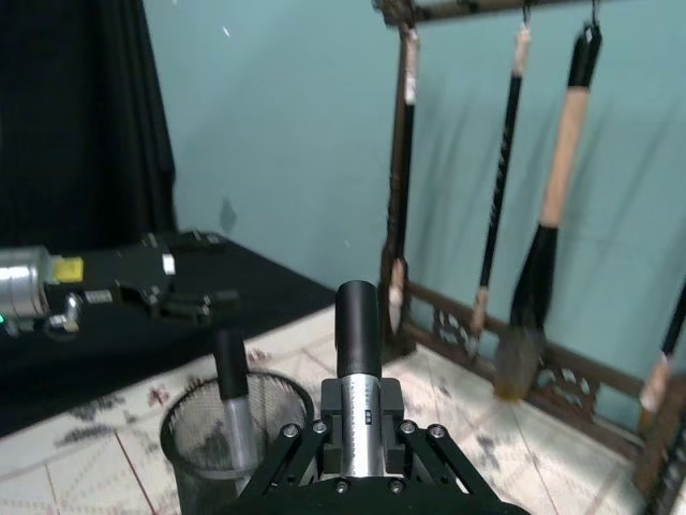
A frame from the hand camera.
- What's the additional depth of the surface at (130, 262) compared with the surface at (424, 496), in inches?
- My estimate is 10.3 in.
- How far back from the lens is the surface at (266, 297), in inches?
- 24.0 in or so.
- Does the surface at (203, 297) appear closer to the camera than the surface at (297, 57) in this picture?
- yes
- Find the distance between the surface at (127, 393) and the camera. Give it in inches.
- Depth: 16.3 in.
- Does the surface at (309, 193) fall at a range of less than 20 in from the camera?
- no
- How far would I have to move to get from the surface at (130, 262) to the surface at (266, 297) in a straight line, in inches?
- The distance is about 10.2 in.
